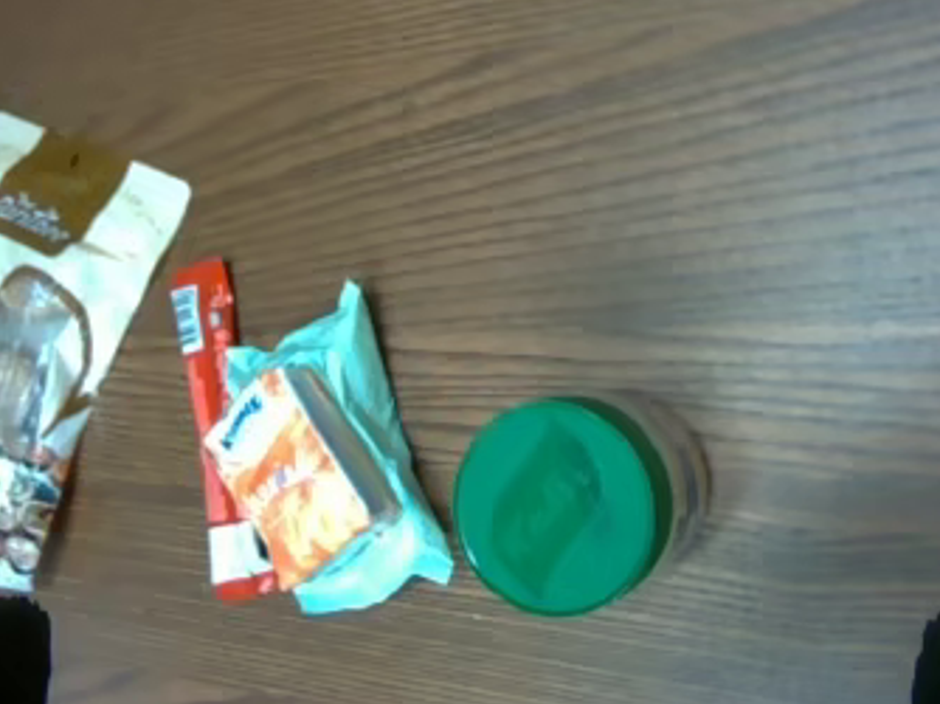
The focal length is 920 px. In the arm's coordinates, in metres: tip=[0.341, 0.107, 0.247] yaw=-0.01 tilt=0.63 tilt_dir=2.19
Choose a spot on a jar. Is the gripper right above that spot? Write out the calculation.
Jar: at (583, 482)
Spot straight below the gripper: (767, 456)
Gap right in the picture ~ -0.044 m
Gap up in the picture ~ -0.003 m
Picture right, in the arm's axes = (cos(yaw), sin(yaw)) = (cos(-0.01), sin(-0.01)) = (1.000, -0.010)
Picture up, in the arm's axes = (-sin(yaw), cos(yaw)) = (0.010, 1.000)
Move = gap right * picture right + gap up * picture up = -0.044 * (1.000, -0.010) + (-0.003) * (0.010, 1.000) = (-0.044, -0.003) m
New position = tip + move = (0.341, 0.107) + (-0.044, -0.003) = (0.297, 0.104) m
Length of the move = sqrt((-0.044)**2 + (-0.003)**2) = 0.044 m
Lined up (within 0.02 m)? 0.044 >= 0.02, so no
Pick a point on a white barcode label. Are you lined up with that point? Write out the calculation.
White barcode label: at (189, 319)
Spot straight below the gripper: (767, 456)
Gap right in the picture ~ -0.264 m
Gap up in the picture ~ 0.053 m
Picture right, in the arm's axes = (cos(yaw), sin(yaw)) = (cos(-0.01), sin(-0.01)) = (1.000, -0.010)
Picture up, in the arm's axes = (-sin(yaw), cos(yaw)) = (0.010, 1.000)
Move = gap right * picture right + gap up * picture up = -0.264 * (1.000, -0.010) + 0.053 * (0.010, 1.000) = (-0.263, 0.056) m
New position = tip + move = (0.341, 0.107) + (-0.263, 0.056) = (0.078, 0.163) m
Length of the move = sqrt((-0.263)**2 + 0.056**2) = 0.269 m
Lined up (within 0.02 m)? 0.269 >= 0.02, so no
